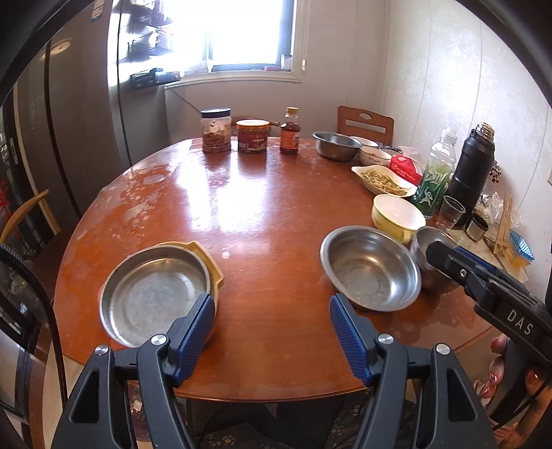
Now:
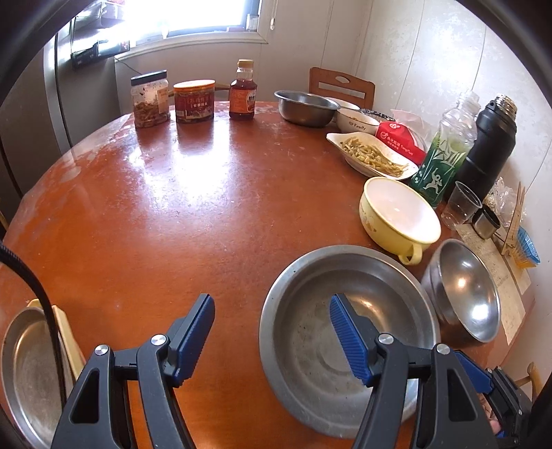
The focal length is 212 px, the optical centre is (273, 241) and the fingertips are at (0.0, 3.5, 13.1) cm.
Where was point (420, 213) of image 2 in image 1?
[413, 217]
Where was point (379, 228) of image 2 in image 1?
[383, 222]
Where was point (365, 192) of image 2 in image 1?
[374, 203]
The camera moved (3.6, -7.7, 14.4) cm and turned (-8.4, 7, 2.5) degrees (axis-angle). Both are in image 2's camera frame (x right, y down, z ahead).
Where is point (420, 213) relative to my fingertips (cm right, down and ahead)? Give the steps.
Same point in image 1: (413, 217)
Lens distortion: too large to triangulate
Depth by eye ≈ 23.6 cm
Right of the camera ≈ 19.8 cm
Down from the camera ≈ -3.7 cm
From the fingertips = (right, down, depth) − fingertips = (19.8, -3.7, 23.6) − (0.0, 3.5, 13.1) = (19.8, -7.2, 10.5) cm
Would closing now pinch that exact spot? no
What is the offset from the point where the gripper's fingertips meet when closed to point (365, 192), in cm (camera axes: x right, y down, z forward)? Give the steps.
Same point in image 1: (374, 203)
Lens distortion: too large to triangulate
Depth by eye ≈ 21.9 cm
Right of the camera ≈ 10.3 cm
Down from the camera ≈ -5.5 cm
From the fingertips = (right, down, depth) − fingertips = (10.3, -5.5, 21.9) − (0.0, 3.5, 13.1) = (10.3, -9.0, 8.8) cm
Would closing now pinch that exact spot? no
